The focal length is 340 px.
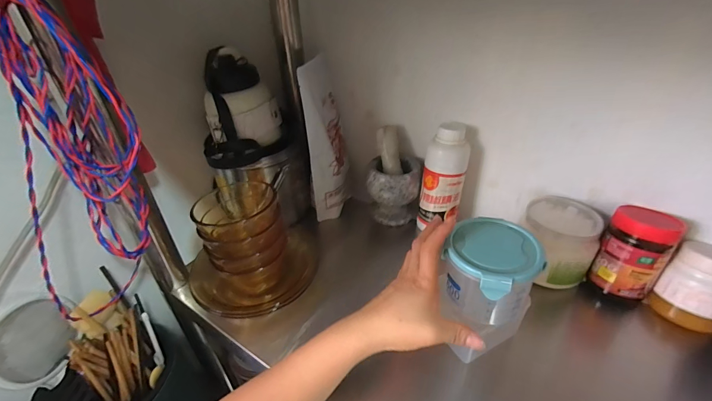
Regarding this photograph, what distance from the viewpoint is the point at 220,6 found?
0.575 metres

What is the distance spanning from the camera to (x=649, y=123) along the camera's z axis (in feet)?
1.408

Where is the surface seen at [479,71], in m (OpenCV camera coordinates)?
(0.186, -0.193, 0.509)

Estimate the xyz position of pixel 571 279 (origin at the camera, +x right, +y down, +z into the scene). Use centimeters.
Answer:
(30.7, 11.2, 48.3)

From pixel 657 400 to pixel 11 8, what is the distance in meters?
0.916

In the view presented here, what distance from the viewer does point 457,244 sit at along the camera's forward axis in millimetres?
375

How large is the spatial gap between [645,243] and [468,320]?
263 mm

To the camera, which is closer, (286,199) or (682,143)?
(682,143)

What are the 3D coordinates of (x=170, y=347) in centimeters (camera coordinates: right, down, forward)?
(-28.0, 22.1, 51.1)

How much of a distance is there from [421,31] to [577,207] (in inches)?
14.14

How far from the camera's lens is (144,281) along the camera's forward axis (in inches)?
23.97

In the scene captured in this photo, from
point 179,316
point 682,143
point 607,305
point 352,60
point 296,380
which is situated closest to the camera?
point 296,380

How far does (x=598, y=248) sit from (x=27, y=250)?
770mm

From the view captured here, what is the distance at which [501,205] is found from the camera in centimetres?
58.1

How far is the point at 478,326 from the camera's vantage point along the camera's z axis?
0.394 metres

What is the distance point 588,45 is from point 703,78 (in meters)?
0.126

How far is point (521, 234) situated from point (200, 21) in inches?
23.06

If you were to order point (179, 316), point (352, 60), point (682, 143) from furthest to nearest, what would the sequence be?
point (352, 60) > point (179, 316) > point (682, 143)

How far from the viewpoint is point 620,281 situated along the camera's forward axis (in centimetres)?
45.8

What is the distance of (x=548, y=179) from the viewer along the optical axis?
20.56 inches

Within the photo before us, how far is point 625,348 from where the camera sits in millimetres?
518

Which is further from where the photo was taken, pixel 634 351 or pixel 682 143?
pixel 634 351
